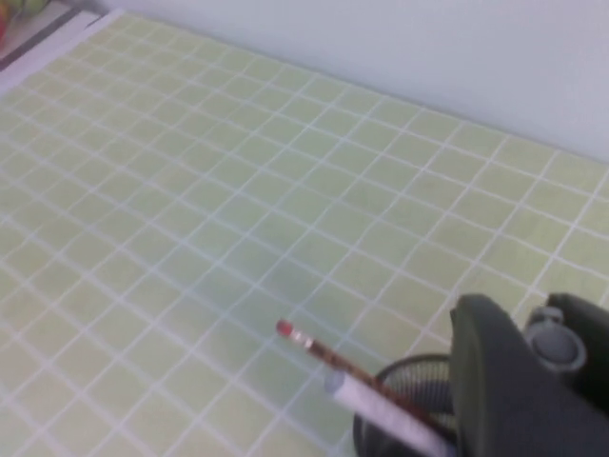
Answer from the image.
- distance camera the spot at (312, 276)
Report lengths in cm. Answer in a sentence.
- The spot at (312, 276) is at a depth of 49.0 centimeters.
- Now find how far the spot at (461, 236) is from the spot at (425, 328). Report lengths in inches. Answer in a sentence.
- distance from the spot at (425, 328) to the spot at (461, 236) is roughly 3.8 inches
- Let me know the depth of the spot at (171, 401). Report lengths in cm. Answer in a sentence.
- From the viewpoint of this photo, the spot at (171, 401) is 44.2 centimeters away.
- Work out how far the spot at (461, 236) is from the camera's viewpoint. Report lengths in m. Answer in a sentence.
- In camera coordinates, the spot at (461, 236) has a depth of 0.490 meters.
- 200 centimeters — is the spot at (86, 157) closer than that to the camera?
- yes
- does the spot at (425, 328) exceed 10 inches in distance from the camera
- yes
